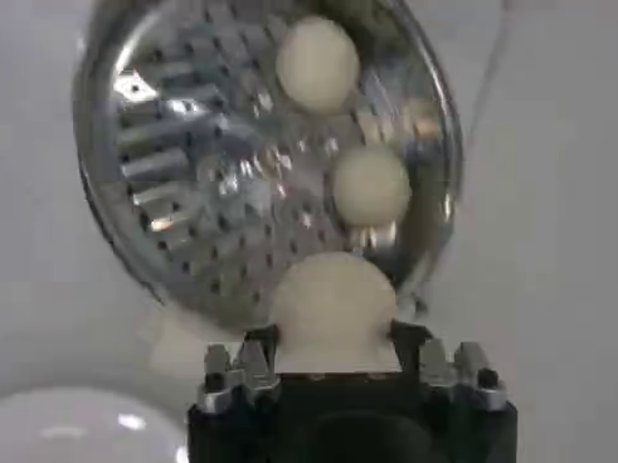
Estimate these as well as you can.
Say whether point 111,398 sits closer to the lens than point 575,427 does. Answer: yep
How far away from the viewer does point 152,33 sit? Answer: The distance between the lens and point 152,33 is 0.316 m.
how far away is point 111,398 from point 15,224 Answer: The real-world distance between point 15,224 and point 111,398 is approximately 0.190 m.
